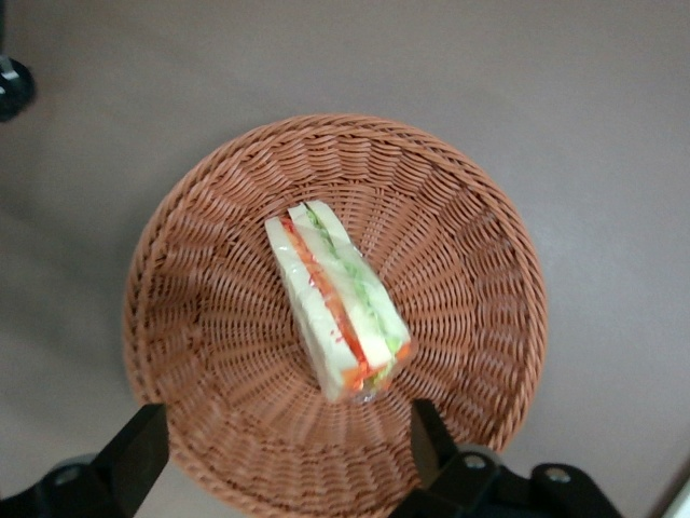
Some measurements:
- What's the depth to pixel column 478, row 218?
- 29.7 centimetres.
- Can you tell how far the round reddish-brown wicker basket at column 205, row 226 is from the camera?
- 29.7 centimetres.
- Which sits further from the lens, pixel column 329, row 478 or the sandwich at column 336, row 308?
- Pixel column 329, row 478.
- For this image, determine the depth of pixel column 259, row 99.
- 31.8 centimetres.
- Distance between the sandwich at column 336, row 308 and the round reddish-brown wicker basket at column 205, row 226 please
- 12.6 centimetres.
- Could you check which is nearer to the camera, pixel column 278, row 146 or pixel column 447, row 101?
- Pixel column 278, row 146.
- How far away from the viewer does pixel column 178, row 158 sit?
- 31.9 centimetres.
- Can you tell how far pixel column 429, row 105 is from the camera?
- 32.5 centimetres.
